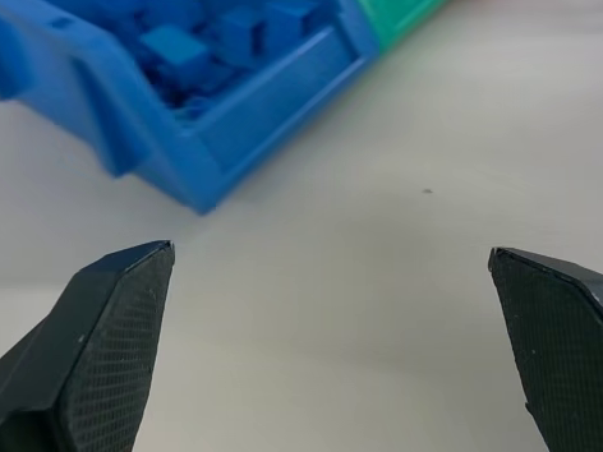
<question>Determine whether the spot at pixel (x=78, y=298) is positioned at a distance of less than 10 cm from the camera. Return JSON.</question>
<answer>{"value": true}</answer>
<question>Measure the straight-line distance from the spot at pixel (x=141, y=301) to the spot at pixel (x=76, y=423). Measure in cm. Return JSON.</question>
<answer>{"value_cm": 2.5}</answer>
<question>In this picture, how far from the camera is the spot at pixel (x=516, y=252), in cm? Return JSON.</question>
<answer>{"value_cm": 9.7}</answer>
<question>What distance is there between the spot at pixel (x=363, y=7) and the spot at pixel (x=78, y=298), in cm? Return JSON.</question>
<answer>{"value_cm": 20.0}</answer>
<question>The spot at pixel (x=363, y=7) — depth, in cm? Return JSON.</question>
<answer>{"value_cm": 22.7}</answer>
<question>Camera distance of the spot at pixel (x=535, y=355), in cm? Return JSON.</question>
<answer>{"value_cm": 8.6}</answer>
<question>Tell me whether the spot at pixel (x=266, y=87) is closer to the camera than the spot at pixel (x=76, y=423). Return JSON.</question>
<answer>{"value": false}</answer>
